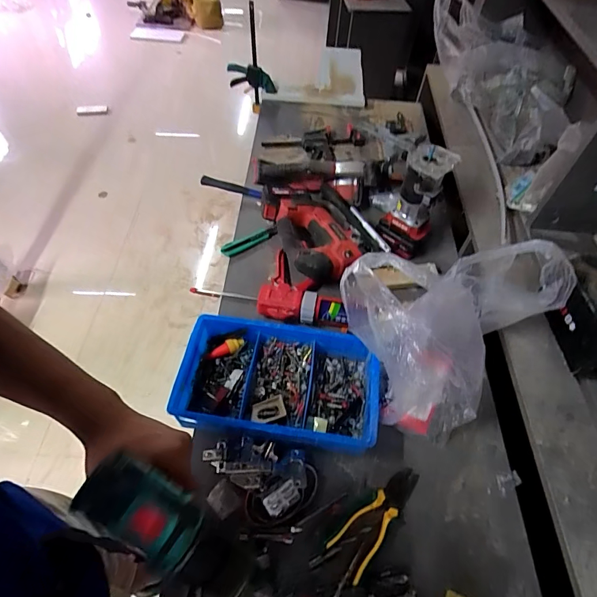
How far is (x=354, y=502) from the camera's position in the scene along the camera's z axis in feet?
2.10

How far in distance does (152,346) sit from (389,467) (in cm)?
126.1

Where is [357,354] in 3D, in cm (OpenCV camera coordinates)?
(11.6, 11.1, 76.8)

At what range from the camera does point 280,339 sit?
2.468 feet

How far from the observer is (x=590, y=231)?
2.904 ft

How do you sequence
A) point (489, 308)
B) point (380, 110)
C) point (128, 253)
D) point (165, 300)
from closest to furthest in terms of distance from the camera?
point (489, 308)
point (380, 110)
point (165, 300)
point (128, 253)

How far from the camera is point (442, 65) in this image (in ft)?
3.96

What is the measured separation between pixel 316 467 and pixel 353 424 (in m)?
0.10

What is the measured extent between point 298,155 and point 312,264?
46.2 centimetres

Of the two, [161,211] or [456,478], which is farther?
[161,211]

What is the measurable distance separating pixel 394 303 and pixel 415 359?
0.282ft

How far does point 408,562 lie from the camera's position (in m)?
0.59

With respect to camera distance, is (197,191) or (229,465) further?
(197,191)

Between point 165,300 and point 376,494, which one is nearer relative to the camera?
point 376,494

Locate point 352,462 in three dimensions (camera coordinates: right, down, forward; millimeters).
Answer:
(94, 285, 679)

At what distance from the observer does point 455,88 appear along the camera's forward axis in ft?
3.87

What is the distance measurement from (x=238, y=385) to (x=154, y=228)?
1.51 metres

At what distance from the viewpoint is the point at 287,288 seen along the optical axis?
839 millimetres

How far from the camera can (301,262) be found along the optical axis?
831mm

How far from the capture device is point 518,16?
1236 mm

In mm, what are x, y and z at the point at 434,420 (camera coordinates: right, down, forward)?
(245, 221, 704)

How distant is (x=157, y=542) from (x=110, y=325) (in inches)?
61.09

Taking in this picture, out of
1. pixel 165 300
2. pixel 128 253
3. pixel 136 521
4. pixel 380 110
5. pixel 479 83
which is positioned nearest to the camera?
pixel 136 521
